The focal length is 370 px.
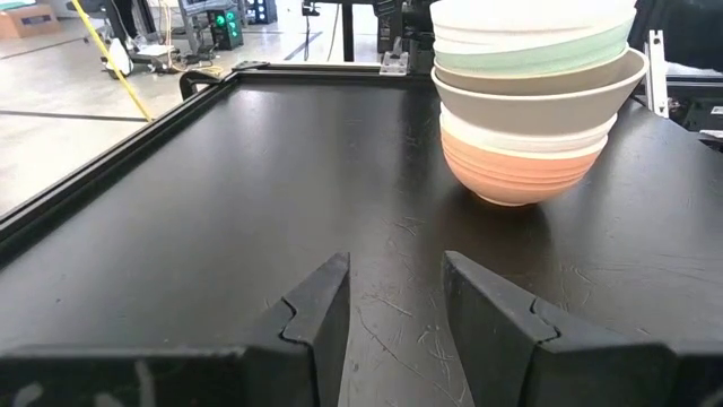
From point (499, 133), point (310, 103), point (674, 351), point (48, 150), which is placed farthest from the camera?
point (48, 150)

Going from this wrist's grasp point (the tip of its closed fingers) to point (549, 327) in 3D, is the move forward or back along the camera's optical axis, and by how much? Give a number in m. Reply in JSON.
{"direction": "back", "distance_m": 0.047}

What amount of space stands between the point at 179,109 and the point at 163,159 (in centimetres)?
15.3

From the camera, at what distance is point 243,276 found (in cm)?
29.8

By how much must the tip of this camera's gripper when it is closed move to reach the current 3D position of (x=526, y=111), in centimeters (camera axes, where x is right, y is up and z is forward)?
(9.8, 8.2, 13.2)

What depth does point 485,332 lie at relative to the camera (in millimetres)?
77

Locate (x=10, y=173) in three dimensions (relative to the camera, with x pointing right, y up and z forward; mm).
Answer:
(-2196, 208, 2247)

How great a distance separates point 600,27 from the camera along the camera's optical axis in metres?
0.224

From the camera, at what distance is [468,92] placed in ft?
0.858

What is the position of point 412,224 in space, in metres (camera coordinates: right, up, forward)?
(0.046, -0.017, 0.347)

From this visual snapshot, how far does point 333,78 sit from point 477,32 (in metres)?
0.518

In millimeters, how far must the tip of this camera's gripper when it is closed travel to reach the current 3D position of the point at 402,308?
169

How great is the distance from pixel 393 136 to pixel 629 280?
31.9 cm

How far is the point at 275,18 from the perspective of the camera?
557.8 centimetres

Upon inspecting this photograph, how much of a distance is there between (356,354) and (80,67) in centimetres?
545.7

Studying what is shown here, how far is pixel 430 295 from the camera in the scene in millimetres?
277

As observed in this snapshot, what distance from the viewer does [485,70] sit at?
25.3 centimetres

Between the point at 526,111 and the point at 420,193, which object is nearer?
the point at 526,111

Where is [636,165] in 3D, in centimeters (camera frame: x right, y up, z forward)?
(32.4, 4.9, 43.0)

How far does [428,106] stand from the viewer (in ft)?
1.959

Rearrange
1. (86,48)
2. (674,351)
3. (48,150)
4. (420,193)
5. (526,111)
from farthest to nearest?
1. (86,48)
2. (48,150)
3. (420,193)
4. (526,111)
5. (674,351)

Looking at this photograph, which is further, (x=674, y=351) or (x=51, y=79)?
(x=51, y=79)

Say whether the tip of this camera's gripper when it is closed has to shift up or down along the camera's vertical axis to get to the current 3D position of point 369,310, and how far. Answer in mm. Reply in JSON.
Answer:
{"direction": "down", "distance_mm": 57}

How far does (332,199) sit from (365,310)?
147mm

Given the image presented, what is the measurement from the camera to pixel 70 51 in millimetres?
4808

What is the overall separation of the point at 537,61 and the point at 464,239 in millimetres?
156

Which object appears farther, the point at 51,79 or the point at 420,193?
the point at 51,79
